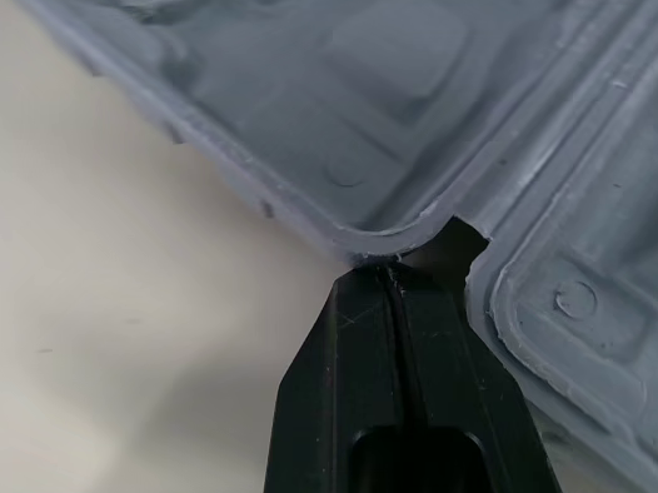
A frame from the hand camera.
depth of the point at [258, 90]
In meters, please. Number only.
0.109

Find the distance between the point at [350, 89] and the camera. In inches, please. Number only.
4.4

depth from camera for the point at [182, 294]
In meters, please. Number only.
0.097

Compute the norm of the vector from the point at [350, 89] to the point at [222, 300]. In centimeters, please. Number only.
5.5

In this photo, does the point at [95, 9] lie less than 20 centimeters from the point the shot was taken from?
yep

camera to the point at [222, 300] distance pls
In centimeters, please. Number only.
9.6

